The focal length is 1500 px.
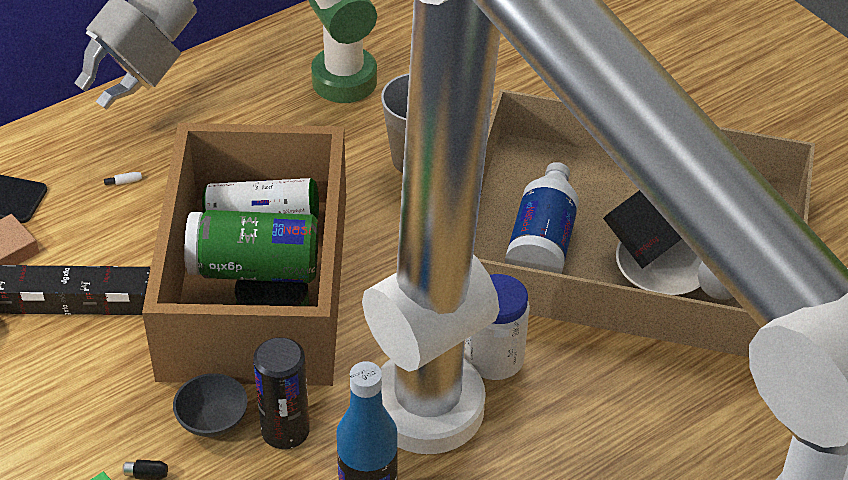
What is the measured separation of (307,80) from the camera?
6.696 feet

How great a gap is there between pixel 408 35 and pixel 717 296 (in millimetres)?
633

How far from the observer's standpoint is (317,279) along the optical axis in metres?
1.789

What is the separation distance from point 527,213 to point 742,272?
746 millimetres

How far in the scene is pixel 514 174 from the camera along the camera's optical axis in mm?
1917

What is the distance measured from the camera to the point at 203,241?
1680mm

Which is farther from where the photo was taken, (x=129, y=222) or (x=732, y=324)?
(x=129, y=222)

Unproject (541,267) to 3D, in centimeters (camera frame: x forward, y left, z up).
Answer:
(176.3, -13.8, -3.2)

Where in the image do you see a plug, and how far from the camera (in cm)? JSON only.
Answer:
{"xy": [145, 469], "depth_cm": 158.1}

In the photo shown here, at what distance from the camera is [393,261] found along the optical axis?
1815mm

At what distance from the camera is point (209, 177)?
1849 mm

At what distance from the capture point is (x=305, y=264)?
1.687 meters

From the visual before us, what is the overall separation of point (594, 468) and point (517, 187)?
43.0cm

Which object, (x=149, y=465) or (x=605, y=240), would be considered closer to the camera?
(x=149, y=465)

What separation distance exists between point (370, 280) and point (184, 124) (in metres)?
0.292

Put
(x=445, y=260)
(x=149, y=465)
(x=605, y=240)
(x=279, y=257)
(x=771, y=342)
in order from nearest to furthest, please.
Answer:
(x=771, y=342) → (x=445, y=260) → (x=149, y=465) → (x=279, y=257) → (x=605, y=240)

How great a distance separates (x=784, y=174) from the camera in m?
1.903

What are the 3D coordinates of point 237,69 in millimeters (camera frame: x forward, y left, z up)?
(2054, 256, 234)

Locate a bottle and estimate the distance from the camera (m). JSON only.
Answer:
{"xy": [544, 222], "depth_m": 1.764}
